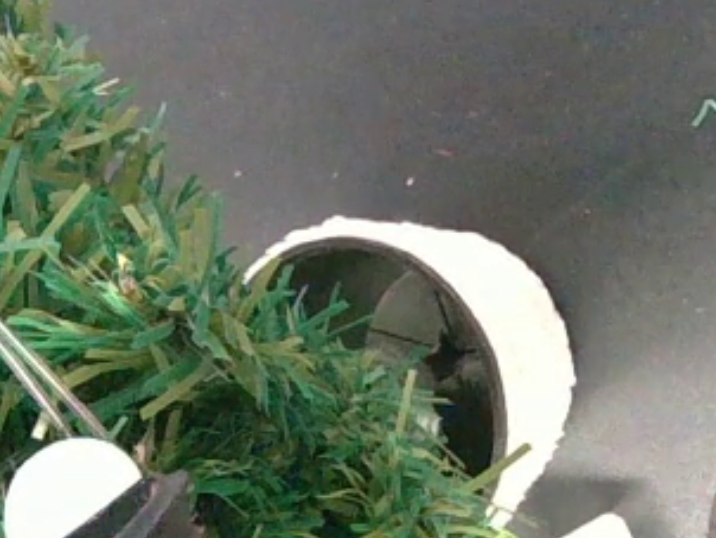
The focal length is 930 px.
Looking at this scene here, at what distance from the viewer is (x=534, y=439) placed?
10.46 inches

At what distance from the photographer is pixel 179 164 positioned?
384 mm

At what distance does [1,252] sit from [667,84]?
0.205 metres

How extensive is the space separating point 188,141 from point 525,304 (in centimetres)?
17.2

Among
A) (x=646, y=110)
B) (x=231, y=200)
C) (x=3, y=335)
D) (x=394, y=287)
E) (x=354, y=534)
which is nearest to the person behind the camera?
(x=3, y=335)

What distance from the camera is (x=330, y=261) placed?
11.06 inches

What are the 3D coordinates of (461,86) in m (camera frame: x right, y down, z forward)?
(0.035, -0.062, 0.308)

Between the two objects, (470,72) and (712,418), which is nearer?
(712,418)

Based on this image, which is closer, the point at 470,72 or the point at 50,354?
the point at 50,354

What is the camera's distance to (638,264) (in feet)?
0.923

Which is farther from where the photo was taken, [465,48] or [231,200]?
[231,200]

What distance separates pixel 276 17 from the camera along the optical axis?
0.348 metres

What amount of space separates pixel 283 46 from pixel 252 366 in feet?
0.761

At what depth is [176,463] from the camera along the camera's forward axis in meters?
0.146

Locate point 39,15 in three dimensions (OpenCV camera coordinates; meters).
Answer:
(-0.063, -0.051, 0.186)

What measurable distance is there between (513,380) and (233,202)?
0.539 feet

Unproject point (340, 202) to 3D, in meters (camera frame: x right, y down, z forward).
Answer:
(-0.006, -0.025, 0.341)

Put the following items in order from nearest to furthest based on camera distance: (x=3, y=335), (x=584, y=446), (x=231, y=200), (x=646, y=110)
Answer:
1. (x=3, y=335)
2. (x=646, y=110)
3. (x=584, y=446)
4. (x=231, y=200)

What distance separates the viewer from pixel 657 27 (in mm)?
269

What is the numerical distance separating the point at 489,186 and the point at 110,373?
19.5 cm

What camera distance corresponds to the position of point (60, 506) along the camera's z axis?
0.357 feet

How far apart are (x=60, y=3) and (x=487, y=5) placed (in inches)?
8.32

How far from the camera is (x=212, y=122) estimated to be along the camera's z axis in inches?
14.62
